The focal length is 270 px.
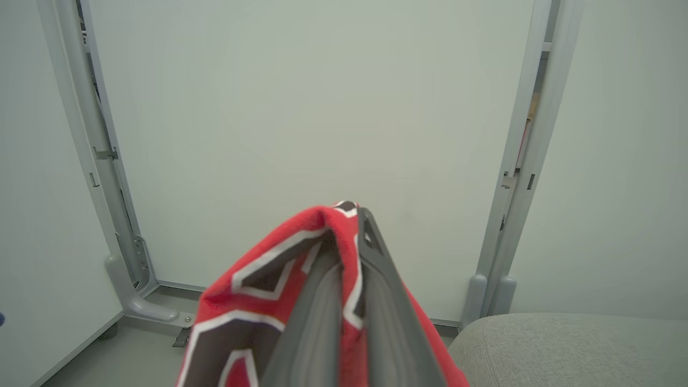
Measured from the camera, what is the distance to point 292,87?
576mm

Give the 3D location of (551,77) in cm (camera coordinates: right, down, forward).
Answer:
(40.4, -22.5, 49.7)

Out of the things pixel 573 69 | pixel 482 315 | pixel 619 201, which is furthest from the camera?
pixel 482 315

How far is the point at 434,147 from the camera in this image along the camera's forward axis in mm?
573

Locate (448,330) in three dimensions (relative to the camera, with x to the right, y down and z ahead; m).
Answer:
(0.294, 0.384, 0.731)

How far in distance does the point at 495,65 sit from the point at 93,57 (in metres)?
0.898

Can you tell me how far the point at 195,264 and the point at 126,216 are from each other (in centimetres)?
23.7

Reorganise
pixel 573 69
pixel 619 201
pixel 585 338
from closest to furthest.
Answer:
pixel 585 338
pixel 573 69
pixel 619 201

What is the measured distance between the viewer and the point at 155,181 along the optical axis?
28.03 inches

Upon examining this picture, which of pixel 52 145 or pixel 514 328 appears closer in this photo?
pixel 514 328

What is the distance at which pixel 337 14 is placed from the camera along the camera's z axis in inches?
20.23

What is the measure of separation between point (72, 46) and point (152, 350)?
761 millimetres

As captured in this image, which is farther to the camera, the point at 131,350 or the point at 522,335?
the point at 131,350

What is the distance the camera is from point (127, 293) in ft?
2.267

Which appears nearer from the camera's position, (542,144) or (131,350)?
(542,144)

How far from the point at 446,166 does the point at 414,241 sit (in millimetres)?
199

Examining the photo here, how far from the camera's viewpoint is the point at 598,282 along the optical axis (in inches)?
23.74

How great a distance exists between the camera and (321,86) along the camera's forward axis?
566mm

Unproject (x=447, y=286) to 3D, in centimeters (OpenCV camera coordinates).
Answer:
(26.7, 23.9, 67.4)

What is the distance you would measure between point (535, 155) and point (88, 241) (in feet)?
3.372

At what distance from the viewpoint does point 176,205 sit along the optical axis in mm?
728

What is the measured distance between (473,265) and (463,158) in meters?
0.270

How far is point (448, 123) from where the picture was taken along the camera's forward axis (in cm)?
55.2
